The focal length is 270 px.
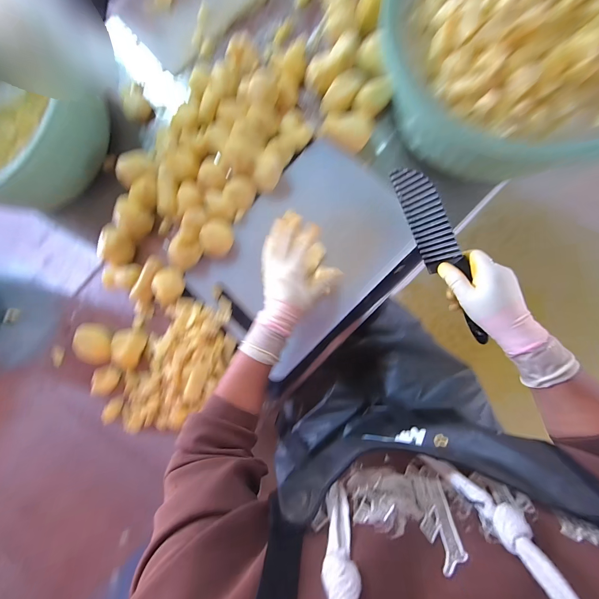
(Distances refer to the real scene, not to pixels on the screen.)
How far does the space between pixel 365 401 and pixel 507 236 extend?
725 millimetres

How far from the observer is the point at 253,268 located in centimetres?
51.7

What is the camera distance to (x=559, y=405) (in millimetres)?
304

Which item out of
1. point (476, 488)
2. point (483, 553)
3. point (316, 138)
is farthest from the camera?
point (316, 138)

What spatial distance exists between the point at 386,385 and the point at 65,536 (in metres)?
1.841

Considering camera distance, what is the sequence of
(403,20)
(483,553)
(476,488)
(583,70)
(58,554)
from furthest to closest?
(58,554) → (403,20) → (583,70) → (476,488) → (483,553)

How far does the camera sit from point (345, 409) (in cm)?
47.0

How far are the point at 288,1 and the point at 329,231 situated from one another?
1.592 feet

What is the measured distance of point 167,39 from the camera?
573mm

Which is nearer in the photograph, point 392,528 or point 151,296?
point 392,528

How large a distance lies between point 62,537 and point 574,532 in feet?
6.568

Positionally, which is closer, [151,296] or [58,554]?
[151,296]

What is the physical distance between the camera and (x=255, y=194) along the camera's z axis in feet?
1.681

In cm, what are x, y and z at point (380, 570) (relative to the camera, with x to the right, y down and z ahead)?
(5.1, 16.9, 17.1)

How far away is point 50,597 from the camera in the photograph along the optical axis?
4.235ft

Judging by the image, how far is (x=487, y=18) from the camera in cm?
33.2

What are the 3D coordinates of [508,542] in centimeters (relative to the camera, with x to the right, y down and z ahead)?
(13.1, 15.2, 17.1)

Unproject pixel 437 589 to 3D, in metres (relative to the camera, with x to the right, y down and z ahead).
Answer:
(0.082, 0.174, 0.163)

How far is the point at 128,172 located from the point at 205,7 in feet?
1.264

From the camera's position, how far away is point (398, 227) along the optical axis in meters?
0.457

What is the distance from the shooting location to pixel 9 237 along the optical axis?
57.7cm

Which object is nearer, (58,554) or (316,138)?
(316,138)

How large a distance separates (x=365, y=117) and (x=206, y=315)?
459 mm
